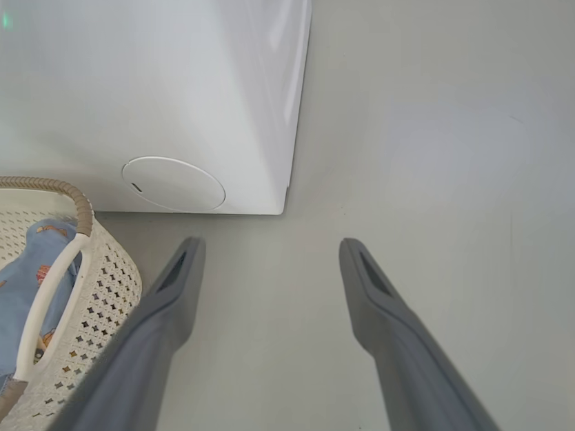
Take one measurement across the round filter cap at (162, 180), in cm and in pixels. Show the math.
Actual span ~ 10.3 cm
Edges: (124, 165), (221, 203)
Apparent span = sqrt((221 - 124)**2 + (203 - 165)**2) = 104 px
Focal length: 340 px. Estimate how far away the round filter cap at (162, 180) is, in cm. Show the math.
Depth = focal length * actual span / apparent span = 340 * 10.3 / 104 = 33.7 cm
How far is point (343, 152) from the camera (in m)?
0.402
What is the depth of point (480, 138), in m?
0.371
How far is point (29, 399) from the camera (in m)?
0.225
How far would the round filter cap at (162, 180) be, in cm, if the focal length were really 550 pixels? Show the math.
Depth = focal length * actual span / apparent span = 550 * 10.3 / 104 = 54.5 cm
